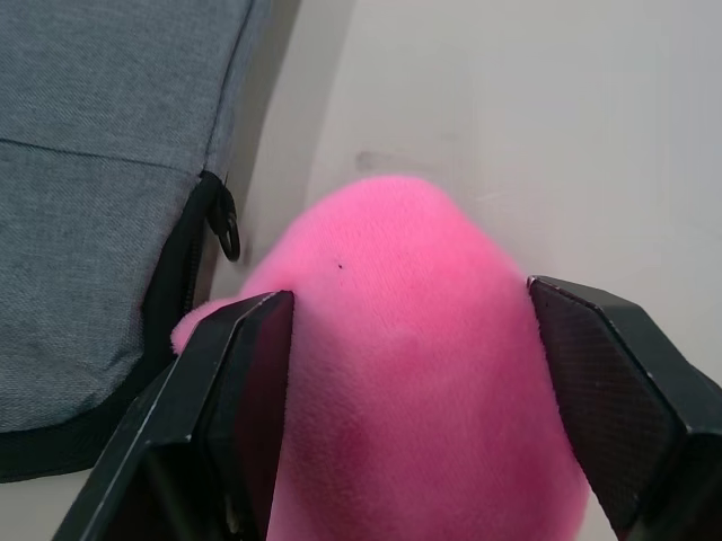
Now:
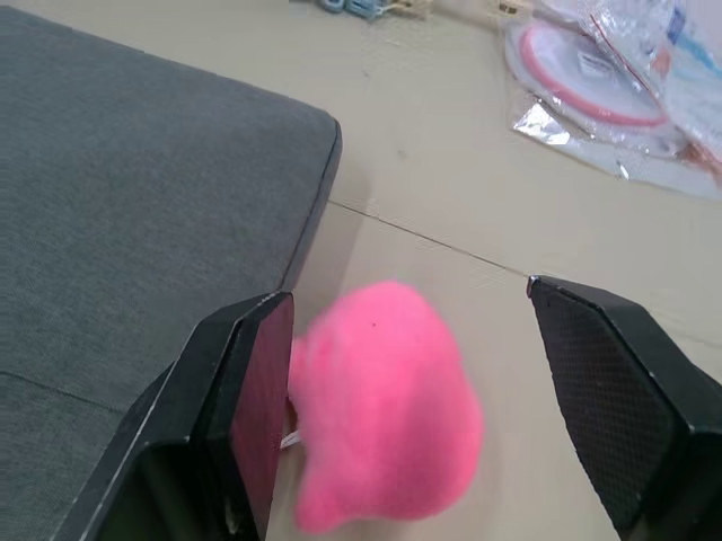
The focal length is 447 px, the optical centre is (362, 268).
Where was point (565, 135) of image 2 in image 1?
out of view
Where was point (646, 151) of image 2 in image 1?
out of view
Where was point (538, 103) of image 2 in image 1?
out of view
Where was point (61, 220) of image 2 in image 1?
out of view
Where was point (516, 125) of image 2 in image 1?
out of view
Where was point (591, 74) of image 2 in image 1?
out of view
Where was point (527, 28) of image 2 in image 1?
out of view
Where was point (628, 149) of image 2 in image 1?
out of view
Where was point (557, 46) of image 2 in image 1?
out of view
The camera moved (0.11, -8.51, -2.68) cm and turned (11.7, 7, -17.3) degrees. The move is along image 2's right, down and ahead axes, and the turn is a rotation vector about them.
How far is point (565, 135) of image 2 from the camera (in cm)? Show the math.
Match in image 1: out of view, so can't triangulate
Depth ≈ 42.1 cm
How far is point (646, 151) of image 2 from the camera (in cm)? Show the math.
Match in image 1: out of view, so can't triangulate
Depth ≈ 43.8 cm
